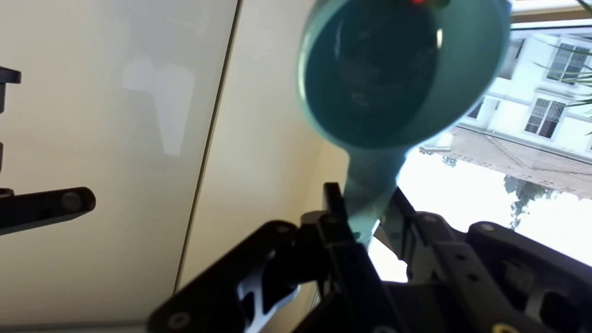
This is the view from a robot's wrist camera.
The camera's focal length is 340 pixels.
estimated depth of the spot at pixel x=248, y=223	62.2 inches
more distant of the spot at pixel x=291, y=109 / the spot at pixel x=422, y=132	the spot at pixel x=291, y=109
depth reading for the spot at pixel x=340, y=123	5.0 inches
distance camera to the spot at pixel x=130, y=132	49.0 inches
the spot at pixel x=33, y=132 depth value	43.0 inches
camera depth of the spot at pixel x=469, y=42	4.4 inches
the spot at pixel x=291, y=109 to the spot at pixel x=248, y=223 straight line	22.1 inches
